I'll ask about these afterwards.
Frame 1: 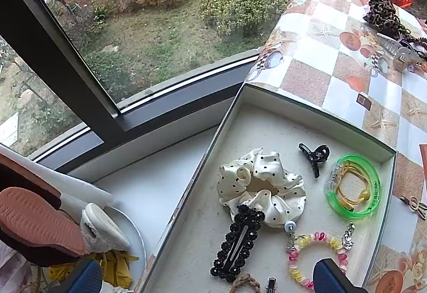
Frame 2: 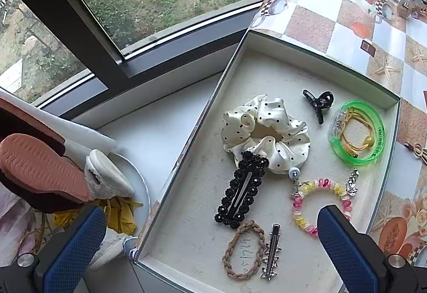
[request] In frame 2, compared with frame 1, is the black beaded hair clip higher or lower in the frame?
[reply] higher
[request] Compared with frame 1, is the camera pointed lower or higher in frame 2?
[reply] lower
